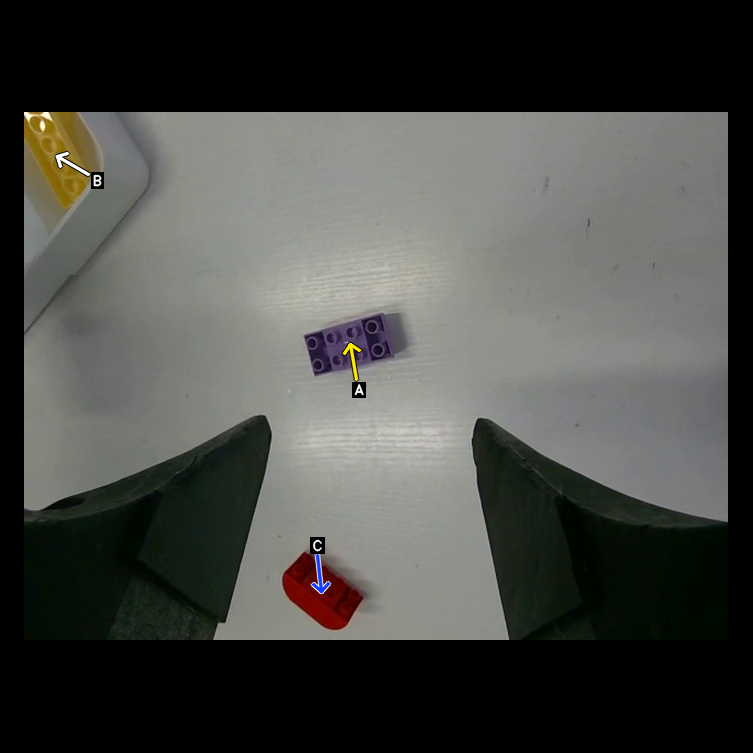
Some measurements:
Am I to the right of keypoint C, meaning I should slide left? Yep.
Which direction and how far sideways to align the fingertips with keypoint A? That's 0.020 metres to the left.
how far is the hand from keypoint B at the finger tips 0.391 metres in a straight line.
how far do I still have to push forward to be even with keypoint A Around 0.129 metres to go.
